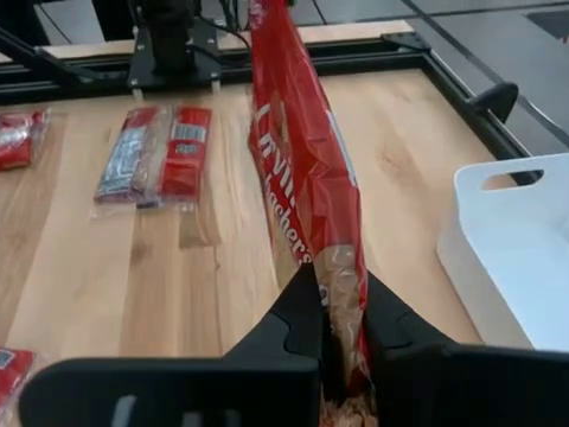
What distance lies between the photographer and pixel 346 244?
84 millimetres

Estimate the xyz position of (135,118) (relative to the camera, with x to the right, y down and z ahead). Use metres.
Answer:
(-0.183, -0.117, 0.471)

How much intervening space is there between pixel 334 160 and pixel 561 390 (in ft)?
0.22

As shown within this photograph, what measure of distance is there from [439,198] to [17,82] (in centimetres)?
55.7

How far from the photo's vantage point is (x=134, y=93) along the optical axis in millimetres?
504

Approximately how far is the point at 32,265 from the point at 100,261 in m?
0.06

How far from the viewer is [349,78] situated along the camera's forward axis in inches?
21.88

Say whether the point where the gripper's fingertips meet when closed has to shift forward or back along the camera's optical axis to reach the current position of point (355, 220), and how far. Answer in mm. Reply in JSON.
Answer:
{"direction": "back", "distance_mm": 23}

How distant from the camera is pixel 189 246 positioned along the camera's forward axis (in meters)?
0.35

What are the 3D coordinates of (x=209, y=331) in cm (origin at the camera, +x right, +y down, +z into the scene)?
(-5.8, 9.1, 29.6)

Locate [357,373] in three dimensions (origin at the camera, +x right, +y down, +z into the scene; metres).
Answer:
(0.014, 0.031, 0.074)

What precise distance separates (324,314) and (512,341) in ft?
0.77

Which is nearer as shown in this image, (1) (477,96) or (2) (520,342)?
(2) (520,342)

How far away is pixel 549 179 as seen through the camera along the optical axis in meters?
0.33

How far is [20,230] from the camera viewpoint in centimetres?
36.4

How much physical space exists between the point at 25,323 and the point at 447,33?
9.753ft

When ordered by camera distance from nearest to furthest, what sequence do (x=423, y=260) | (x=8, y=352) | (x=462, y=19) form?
1. (x=8, y=352)
2. (x=423, y=260)
3. (x=462, y=19)

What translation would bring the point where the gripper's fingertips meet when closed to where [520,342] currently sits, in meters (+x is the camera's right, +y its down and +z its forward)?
(0.141, 0.064, 0.134)

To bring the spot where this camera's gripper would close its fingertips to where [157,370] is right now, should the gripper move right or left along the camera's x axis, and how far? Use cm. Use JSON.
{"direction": "left", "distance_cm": 2.2}

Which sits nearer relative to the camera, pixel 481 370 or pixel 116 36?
pixel 481 370

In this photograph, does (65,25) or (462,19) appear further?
(462,19)

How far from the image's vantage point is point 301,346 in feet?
0.20

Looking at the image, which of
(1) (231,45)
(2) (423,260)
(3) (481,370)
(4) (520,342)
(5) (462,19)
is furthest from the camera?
(5) (462,19)

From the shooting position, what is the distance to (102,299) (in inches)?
12.38

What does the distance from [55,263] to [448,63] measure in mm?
2523

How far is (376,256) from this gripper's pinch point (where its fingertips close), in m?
0.25

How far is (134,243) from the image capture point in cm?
35.3
